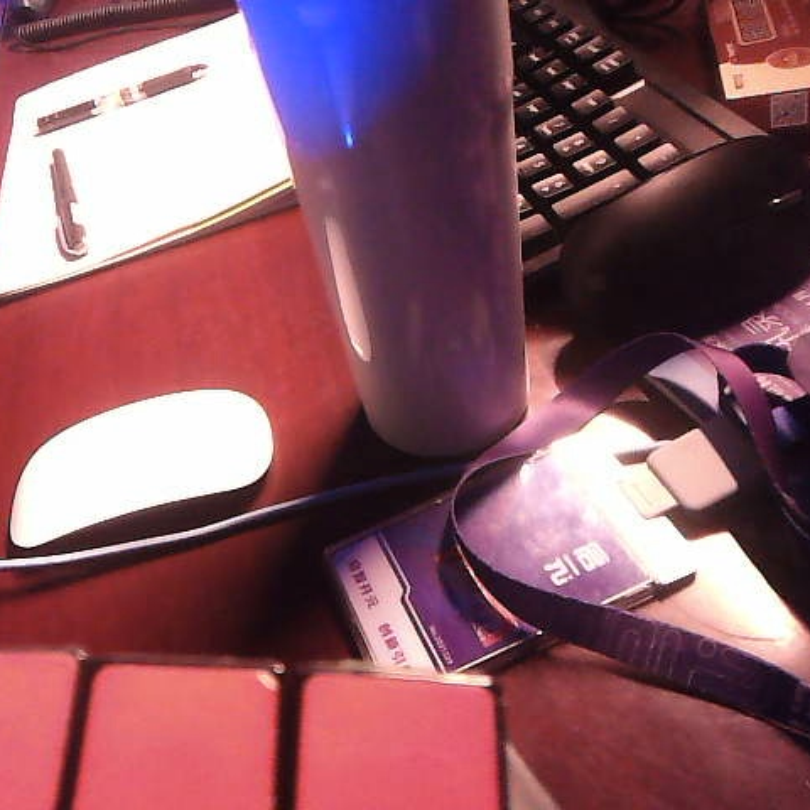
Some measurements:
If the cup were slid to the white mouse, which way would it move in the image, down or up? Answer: Down
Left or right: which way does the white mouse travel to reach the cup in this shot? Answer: Right
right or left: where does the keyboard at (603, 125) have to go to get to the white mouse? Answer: Left
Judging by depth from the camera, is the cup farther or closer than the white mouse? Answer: Closer
